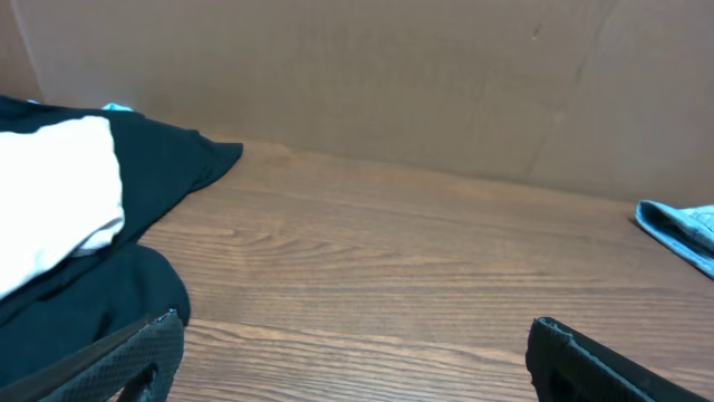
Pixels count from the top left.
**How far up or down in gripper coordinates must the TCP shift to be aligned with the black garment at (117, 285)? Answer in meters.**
0.11 meters down

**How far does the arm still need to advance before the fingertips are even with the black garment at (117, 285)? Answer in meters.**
0.15 meters

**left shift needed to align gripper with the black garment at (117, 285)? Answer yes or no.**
Yes

